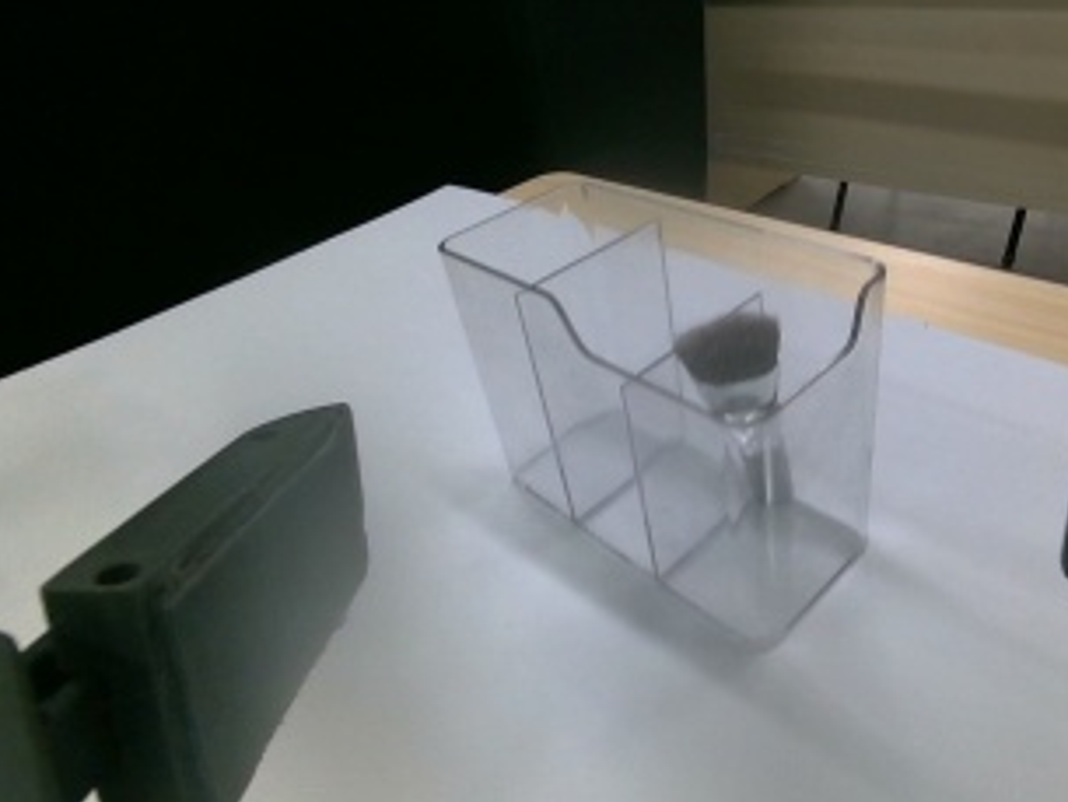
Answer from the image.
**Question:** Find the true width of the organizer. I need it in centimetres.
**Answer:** 13.3

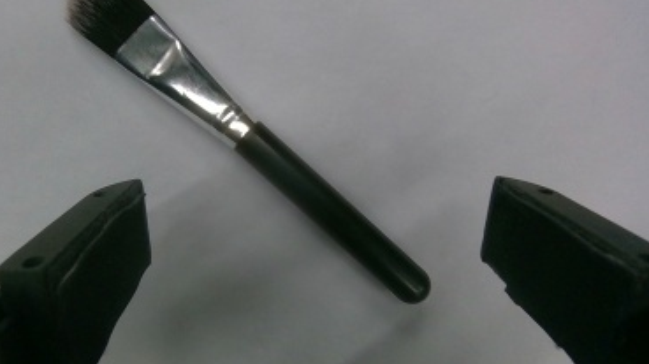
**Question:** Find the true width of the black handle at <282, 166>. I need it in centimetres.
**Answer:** 1.1

